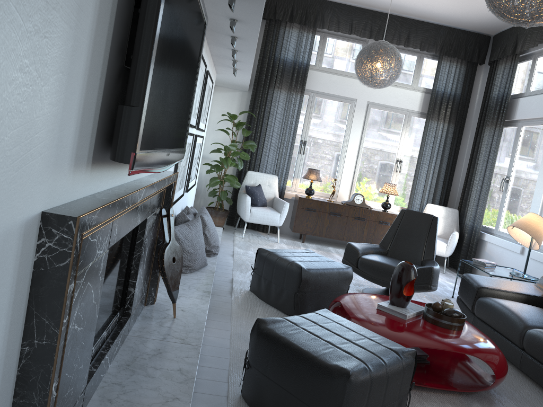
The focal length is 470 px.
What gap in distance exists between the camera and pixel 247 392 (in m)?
2.09

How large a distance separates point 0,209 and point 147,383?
49.5 inches

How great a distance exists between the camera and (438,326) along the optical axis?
276cm

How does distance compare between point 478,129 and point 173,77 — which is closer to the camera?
point 173,77

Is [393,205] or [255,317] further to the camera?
[393,205]

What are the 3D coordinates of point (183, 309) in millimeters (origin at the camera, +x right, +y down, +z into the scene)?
(-502, 716, 2687)

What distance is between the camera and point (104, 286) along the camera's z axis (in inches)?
69.5

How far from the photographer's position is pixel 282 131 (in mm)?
6473

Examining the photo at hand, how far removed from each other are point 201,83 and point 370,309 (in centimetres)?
212

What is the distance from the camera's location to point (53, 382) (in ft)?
3.39

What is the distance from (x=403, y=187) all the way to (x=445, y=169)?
25.1 inches

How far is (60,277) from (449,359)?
9.05 ft

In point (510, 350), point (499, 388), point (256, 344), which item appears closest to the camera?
point (256, 344)

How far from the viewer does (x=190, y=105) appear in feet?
7.61

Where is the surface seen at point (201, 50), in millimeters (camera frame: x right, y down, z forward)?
(-346, -667, 2329)

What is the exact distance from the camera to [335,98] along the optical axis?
21.8ft

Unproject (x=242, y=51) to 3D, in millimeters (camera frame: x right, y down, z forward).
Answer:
(-234, -1083, 3809)

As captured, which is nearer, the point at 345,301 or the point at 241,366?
the point at 241,366

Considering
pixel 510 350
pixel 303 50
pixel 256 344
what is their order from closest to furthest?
pixel 256 344, pixel 510 350, pixel 303 50

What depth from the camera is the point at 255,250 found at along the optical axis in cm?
528

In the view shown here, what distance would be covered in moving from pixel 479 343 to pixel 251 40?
8.01 feet

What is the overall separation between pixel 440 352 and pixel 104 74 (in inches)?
112

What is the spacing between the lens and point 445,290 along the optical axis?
5.10 meters
